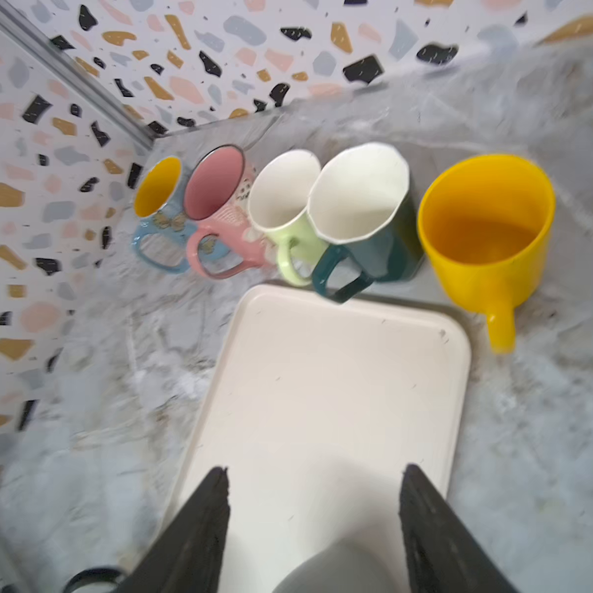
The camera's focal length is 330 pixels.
Which is horizontally closer to the image's right edge, the pink mug @ (x=225, y=174) or the yellow mug @ (x=488, y=204)? -> The yellow mug.
Would a depth camera at this viewpoint give the pink mug @ (x=225, y=174) a greater depth reading than the yellow mug @ (x=488, y=204)? -> Yes.
In a depth visualization where nearer surfaces are drawn brighter, which would appear brighter, the yellow mug @ (x=488, y=204) or the pink mug @ (x=225, y=174)? -> The yellow mug.
If something is placed just left of the yellow mug @ (x=488, y=204) in the picture, is it on the side of the yellow mug @ (x=488, y=204) that faces the pink mug @ (x=225, y=174)? -> Yes.
